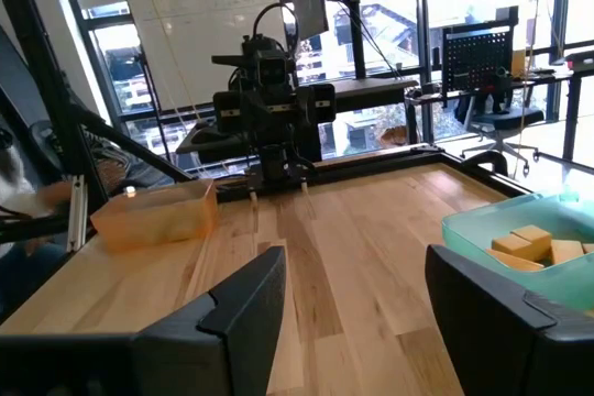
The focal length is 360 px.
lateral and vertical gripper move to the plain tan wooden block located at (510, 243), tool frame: right by 7 inches; down by 5 inches
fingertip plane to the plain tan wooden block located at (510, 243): 10 inches
